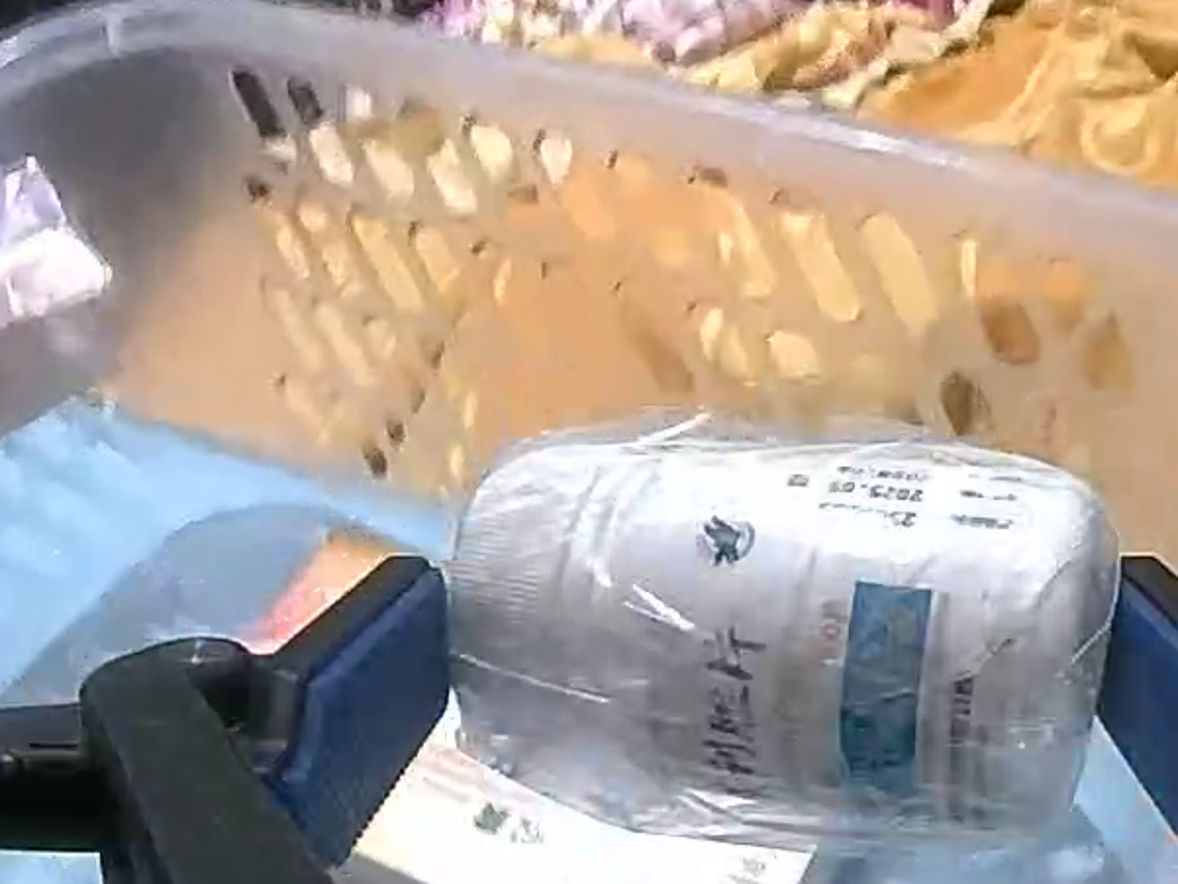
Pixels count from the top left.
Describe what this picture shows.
A white cylindrical item in clear wrap, with printed text and a blue label panel, sits between two dark jaws in front of a translucent plastic basket with slotted holes, with yellow-orange fabric behind it and a light blue surface below.
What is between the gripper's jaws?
A white package in clear plastic wrap
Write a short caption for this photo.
A gripper with blue pads holds a white, plastic-wrapped item beside a translucent slotted basket.
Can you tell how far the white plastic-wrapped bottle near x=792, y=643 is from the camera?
12.8cm
